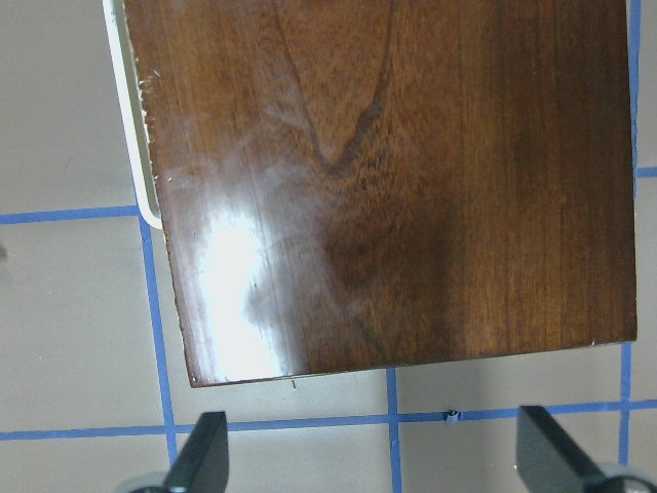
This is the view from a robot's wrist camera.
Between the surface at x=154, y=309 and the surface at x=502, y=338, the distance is 362 mm.
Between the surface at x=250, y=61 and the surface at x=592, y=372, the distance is 466 mm.
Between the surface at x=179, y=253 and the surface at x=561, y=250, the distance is 219 mm.
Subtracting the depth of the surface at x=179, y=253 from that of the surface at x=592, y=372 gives 229 mm.
